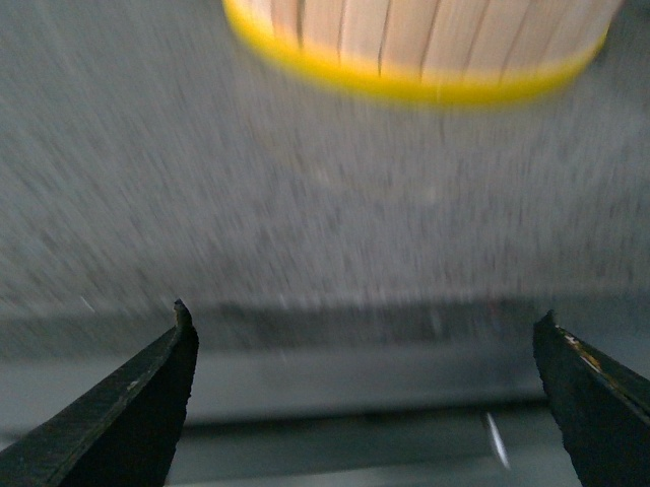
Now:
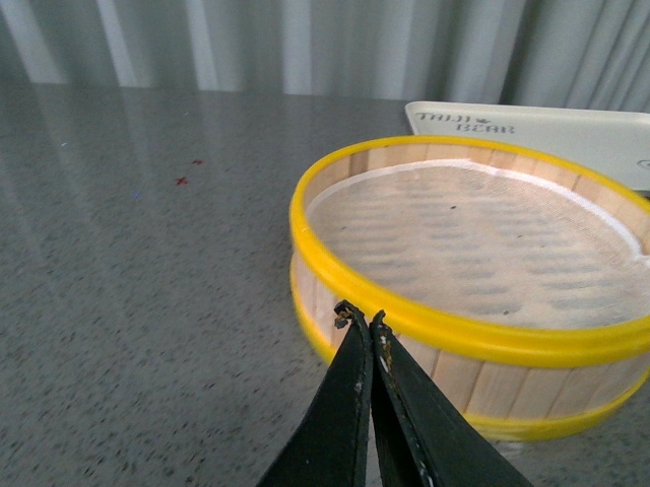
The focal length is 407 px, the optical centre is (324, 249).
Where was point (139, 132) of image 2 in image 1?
out of view
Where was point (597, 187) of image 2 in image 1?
out of view
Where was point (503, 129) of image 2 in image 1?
out of view
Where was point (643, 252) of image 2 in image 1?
out of view
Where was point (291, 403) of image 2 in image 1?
[230, 91]
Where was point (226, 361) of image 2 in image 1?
[149, 61]
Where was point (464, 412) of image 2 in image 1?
[418, 73]
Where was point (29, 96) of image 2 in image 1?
out of view
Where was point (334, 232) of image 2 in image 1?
out of view
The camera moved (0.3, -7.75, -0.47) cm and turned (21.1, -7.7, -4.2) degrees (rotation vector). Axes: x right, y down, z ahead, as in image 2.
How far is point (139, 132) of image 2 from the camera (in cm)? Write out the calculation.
In image 1: out of view, so can't triangulate
Depth ≈ 50.9 cm
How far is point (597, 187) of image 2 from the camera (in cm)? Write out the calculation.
In image 1: out of view, so can't triangulate
Depth ≈ 27.6 cm
